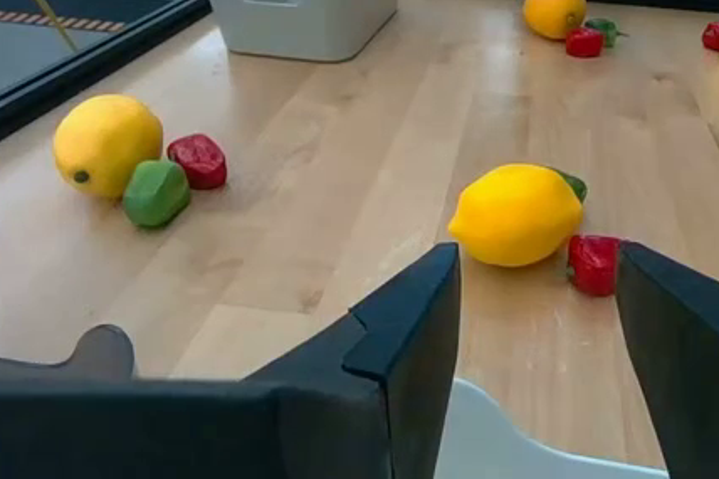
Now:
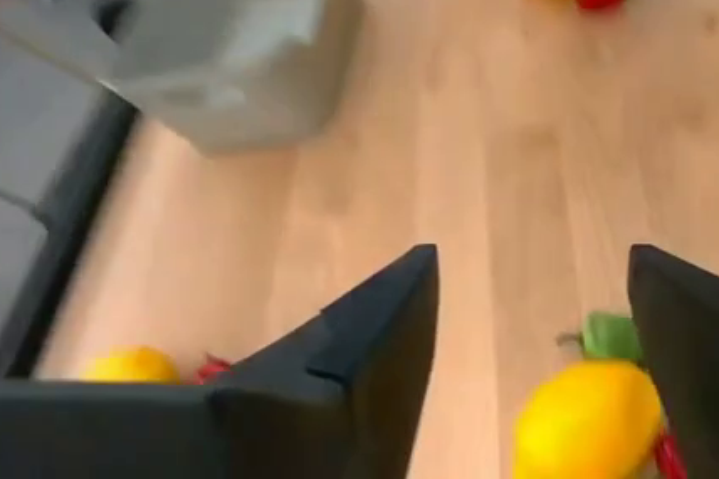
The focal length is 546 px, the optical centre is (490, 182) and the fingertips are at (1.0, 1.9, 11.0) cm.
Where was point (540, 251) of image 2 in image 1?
[500, 151]
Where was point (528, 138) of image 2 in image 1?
[508, 99]
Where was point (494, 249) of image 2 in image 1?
[464, 143]
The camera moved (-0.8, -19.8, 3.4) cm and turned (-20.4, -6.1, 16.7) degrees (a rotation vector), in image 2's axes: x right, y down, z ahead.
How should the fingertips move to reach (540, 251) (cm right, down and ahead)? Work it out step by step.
In image 1: (500, 151)
Lens distortion: small
With the camera's turn undone = (500, 151) rotated by (20.4, 6.1, -16.7) degrees = (521, -66)
Shift in y = -66 − 251 = -317 px
Pixels from centre = -66 − 182 = -248 px
Depth = (focal length × move down − pixels from centre × move ahead) ÷ shift = (546 × (-19.8) − (-248) × 3.4) ÷ (-317) = (-10810.8 − (-843.2)) ÷ (-317) = -9967.6 ÷ (-317) = 31.4 cm
Right of the camera = (x − centre x) × depth ÷ focal length = (540 − 490) × 31.4 ÷ 546 = 2.9 cm
Down from the camera = (y − centre y) × depth ÷ focal length = (251 − 182) × 31.4 ÷ 546 = 4.0 cm
Offset = (right, down, depth) − fingertips = (2.9, 4.0, 31.4) − (1.0, 1.9, 11.0) = (1.9, 2.1, 20.4) cm
Between the fingers? no
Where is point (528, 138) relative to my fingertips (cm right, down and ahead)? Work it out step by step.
In image 1: (508, 99)
Lens distortion: small
With the camera's turn undone = (508, 99) rotated by (20.4, 6.1, -16.7) degrees = (513, -131)
Shift in y = -131 − 138 = -269 px
Pixels from centre = -131 − 182 = -313 px
Depth = (focal length × move down − pixels from centre × move ahead) ÷ shift = (546 × (-19.8) − (-313) × 3.4) ÷ (-269) = (-10810.8 − (-1064.2)) ÷ (-269) = -9746.6 ÷ (-269) = 36.2 cm
Right of the camera = (x − centre x) × depth ÷ focal length = (528 − 490) × 36.2 ÷ 546 = 2.5 cm
Down from the camera = (y − centre y) × depth ÷ focal length = (138 − 182) × 36.2 ÷ 546 = -2.9 cm
Offset = (right, down, depth) − fingertips = (2.5, -2.9, 36.2) − (1.0, 1.9, 11.0) = (1.5, -4.8, 25.2) cm
Between the fingers? no
